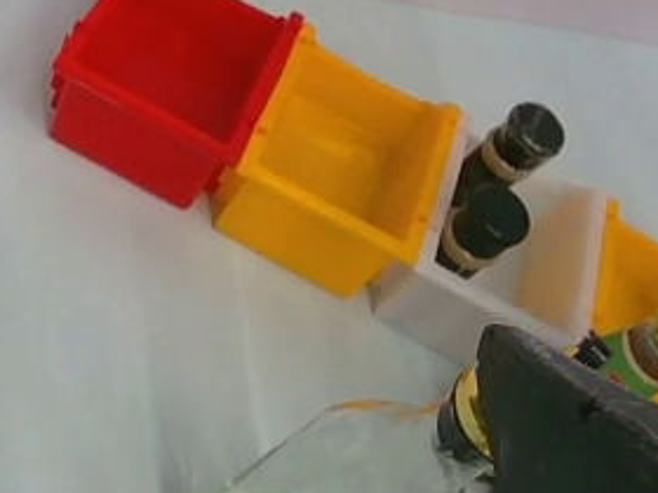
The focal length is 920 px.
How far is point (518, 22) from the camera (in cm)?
82.8
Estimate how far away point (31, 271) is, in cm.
53.7
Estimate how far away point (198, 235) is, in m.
0.592
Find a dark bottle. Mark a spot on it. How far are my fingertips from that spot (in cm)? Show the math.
Where the fingertips would meet: pixel (208, 349), depth ≈ 14.9 cm
Dark bottle: pixel (485, 226), depth ≈ 54.4 cm
Ahead = object depth - fingertip depth = 54.4 - 14.9 = 39.5 cm
Right of the fingertips ≈ 15.9 cm
Down from the fingertips ≈ -2.6 cm
Straight-line distance = sqrt(ahead^2 + right^2 + down^2) = sqrt(39.5^2 + 15.9^2 + (-2.6)^2) = 42.7 cm
